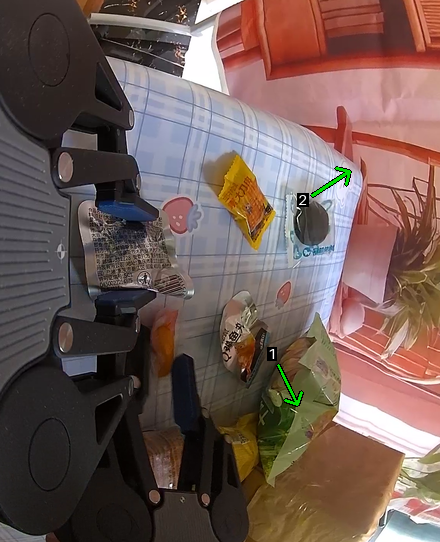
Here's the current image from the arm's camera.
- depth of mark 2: 0.341 metres.
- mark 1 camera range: 0.256 metres.
